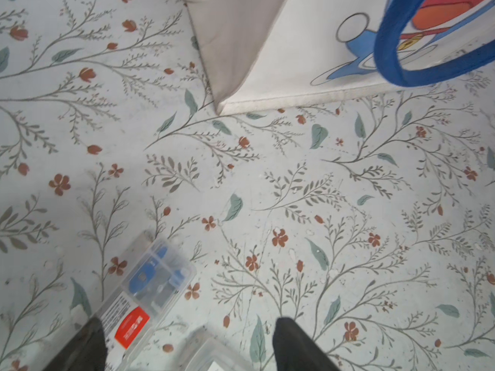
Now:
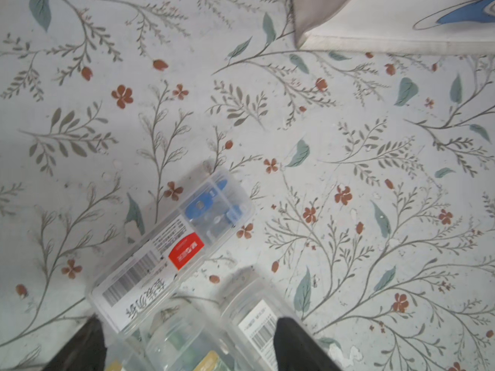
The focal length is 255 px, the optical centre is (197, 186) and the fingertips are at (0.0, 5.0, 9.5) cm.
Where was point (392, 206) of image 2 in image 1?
[325, 239]
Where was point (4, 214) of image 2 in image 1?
out of view
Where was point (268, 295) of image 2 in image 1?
[220, 354]
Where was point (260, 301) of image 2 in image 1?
[212, 363]
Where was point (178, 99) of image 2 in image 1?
[114, 178]
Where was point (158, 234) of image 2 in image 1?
[102, 316]
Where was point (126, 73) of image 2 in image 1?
[62, 163]
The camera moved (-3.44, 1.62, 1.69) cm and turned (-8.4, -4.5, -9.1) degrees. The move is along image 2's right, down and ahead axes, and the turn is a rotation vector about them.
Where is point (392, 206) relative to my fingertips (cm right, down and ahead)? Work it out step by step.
Same point in image 1: (325, 239)
Lens distortion: small
With the camera's turn undone = (325, 239) rotated by (8.4, 4.5, 9.1) degrees = (340, 224)
Parallax in x = 340 − 392 = -52 px
Pixels from centre = 340 − 197 = 143 px
Depth = (focal length × move right − pixels from centre × move ahead) ÷ parallax = (255 × (-3.44) − 143 × 1.69) ÷ (-52) = (-877.2 − 241.67) ÷ (-52) = -1118.87 ÷ (-52) = 21.5 cm
Right of the camera ≈ 16.6 cm
Down from the camera ≈ 1.6 cm
Offset = (right, down, depth) − fingertips = (16.6, 1.6, 21.5) − (0.0, 5.0, 9.5) = (16.6, -3.4, 12.0) cm
Would closing now pinch that exact spot? no
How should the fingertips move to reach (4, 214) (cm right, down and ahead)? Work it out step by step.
Same point in image 1: out of view, so can't triangulate
Depth by eye ≈ 17.2 cm
Right of the camera = (x − centre x) × depth ÷ focal length = (4 − 197) × 17.2 ÷ 255 = -13.0 cm
Down from the camera = (y − centre y) × depth ÷ focal length = (214 − 186) × 17.2 ÷ 255 = 1.9 cm
Offset = (right, down, depth) − fingertips = (-13.0, 1.9, 17.2) − (0.0, 5.0, 9.5) = (-13.0, -3.1, 7.7) cm
Would closing now pinch that exact spot? no
